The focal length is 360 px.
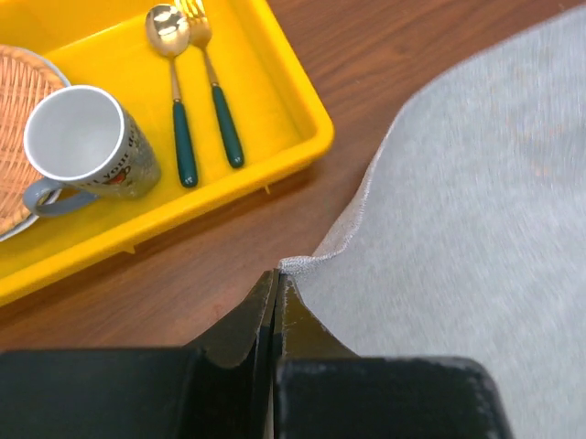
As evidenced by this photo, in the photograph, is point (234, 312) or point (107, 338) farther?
point (107, 338)

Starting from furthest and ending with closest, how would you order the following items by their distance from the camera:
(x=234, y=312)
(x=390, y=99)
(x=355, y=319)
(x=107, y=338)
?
(x=390, y=99) → (x=107, y=338) → (x=355, y=319) → (x=234, y=312)

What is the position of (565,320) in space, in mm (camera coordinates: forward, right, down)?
(281, 212, 78)

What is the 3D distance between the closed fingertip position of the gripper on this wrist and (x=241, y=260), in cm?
16.2

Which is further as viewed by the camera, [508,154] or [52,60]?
[52,60]

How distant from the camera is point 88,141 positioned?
24.8 centimetres

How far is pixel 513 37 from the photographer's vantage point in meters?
0.345

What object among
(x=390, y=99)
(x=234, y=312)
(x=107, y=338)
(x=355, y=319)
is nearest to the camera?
(x=234, y=312)

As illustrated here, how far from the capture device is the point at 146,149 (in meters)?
0.270

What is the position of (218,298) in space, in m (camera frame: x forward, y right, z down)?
(0.299, -0.067, 0.064)

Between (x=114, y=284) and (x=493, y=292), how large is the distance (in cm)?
31.3

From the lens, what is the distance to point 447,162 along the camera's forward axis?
28.5 centimetres

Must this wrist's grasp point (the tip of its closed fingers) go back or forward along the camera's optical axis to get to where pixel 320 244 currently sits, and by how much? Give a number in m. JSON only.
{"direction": "forward", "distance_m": 0.146}

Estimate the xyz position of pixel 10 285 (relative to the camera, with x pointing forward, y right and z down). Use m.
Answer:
(0.241, -0.197, 0.043)

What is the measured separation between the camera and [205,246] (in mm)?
308

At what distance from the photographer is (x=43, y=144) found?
23.7 cm

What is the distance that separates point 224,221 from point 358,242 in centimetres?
11.8

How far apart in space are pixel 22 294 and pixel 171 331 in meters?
0.116

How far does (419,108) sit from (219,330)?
24.8cm

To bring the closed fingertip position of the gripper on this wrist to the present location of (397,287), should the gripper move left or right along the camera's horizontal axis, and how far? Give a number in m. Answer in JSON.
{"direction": "right", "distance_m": 0.084}

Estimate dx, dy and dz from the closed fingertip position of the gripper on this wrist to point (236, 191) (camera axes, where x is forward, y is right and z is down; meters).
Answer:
(0.113, -0.037, -0.047)

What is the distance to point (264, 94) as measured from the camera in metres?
0.334

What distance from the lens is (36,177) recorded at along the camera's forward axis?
284 mm

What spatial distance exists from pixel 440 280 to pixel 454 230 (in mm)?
42

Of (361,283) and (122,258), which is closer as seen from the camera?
(361,283)

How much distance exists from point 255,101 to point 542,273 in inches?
11.35

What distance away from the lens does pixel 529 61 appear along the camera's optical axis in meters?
0.285
